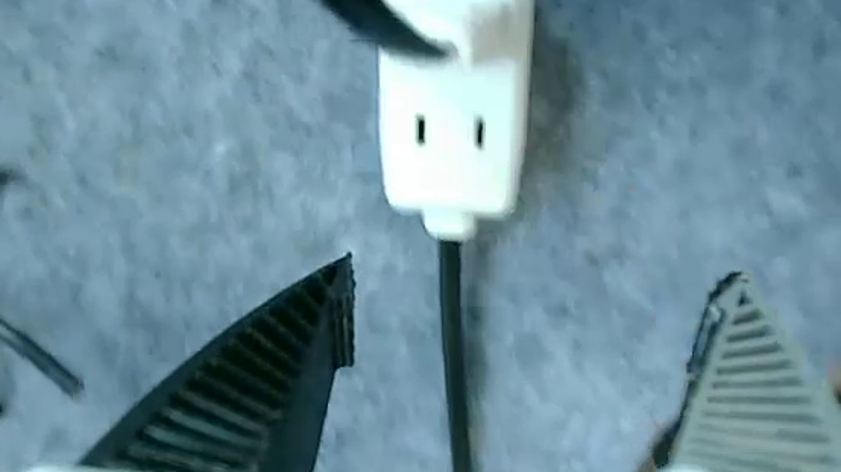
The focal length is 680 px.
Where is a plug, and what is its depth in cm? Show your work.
Position in the image: (454, 110)
Endpoints: (379, 101), (526, 104)
Span in pixels = sqrt((526 - 379)^2 + (104 - 101)^2) = 147 px
Physical span: about 2.9 cm
Depth = focal length * physical span / span in pixels = 680 * 2.9 / 147 = 13.4 cm
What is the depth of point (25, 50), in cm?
16.3
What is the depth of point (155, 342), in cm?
18.7
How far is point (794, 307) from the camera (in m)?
0.165
